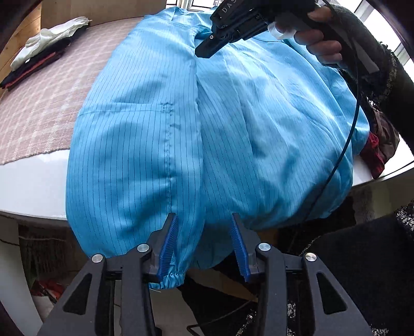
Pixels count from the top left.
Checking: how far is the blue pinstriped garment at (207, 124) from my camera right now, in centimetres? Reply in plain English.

From the viewpoint of this photo, the blue pinstriped garment at (207, 124) is 15.1 cm away.

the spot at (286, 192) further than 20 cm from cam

nope

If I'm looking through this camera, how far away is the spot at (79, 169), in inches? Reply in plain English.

The spot at (79, 169) has a depth from the camera of 4.1 in.

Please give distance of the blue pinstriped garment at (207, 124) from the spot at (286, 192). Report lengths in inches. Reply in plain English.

The vector from the blue pinstriped garment at (207, 124) to the spot at (286, 192) has a length of 4.4 in.

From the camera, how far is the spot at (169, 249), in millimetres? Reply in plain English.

In camera coordinates, the spot at (169, 249) has a depth of 87 mm.

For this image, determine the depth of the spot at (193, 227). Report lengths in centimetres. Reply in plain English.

The z-distance from the camera to the spot at (193, 227) is 12.4 cm.

